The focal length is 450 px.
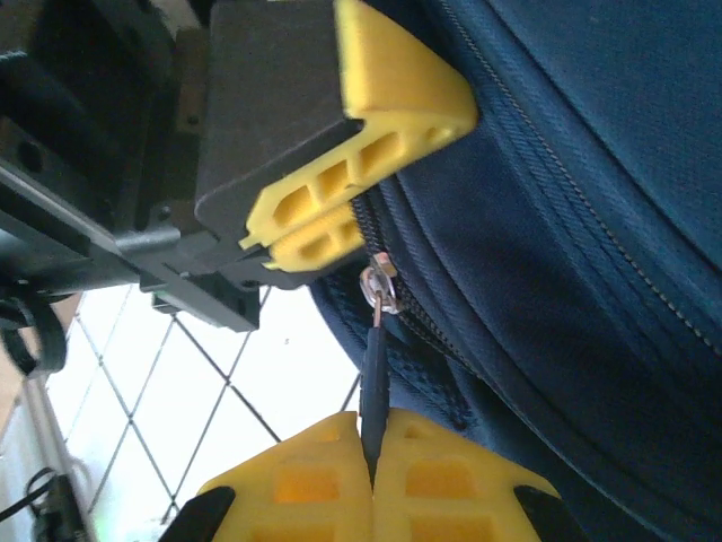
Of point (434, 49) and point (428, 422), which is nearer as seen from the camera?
point (428, 422)

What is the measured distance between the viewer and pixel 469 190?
0.355 ft

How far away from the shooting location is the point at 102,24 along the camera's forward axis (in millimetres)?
97

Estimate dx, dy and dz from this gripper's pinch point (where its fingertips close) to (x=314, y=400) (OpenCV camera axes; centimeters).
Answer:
(-2.9, 3.7, 16.2)

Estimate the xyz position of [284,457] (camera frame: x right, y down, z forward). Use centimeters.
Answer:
(-1.2, 3.0, 7.2)

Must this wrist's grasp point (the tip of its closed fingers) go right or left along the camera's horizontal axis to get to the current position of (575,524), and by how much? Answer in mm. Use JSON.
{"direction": "right", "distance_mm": 25}

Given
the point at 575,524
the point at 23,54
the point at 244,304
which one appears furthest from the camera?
the point at 244,304

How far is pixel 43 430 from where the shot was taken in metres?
0.501

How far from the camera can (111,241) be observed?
0.100 m

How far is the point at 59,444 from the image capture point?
1.536ft

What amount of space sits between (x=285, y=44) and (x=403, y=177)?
0.039m

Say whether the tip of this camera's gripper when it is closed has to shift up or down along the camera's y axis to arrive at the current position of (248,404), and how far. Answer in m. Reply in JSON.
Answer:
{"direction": "down", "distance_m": 0.050}

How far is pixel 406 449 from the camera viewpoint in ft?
0.243

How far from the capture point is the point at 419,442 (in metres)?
0.077

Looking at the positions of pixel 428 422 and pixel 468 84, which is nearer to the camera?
pixel 428 422

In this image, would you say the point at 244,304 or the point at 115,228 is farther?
the point at 244,304

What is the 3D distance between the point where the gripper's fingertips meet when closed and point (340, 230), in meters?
0.054

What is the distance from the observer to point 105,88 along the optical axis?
0.097 meters

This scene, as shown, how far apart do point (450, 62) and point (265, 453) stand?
96 millimetres

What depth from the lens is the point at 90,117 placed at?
0.091 meters

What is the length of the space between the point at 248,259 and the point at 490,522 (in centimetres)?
8.1

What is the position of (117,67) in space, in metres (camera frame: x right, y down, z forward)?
(-0.056, -0.048, 0.102)

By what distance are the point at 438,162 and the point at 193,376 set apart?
0.291 m

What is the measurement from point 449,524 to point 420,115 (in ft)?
0.245

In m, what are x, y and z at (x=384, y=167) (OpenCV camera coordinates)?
(0.005, -0.024, 0.100)

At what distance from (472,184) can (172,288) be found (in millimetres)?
80

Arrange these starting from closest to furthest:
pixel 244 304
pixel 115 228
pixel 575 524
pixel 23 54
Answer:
pixel 575 524, pixel 23 54, pixel 115 228, pixel 244 304
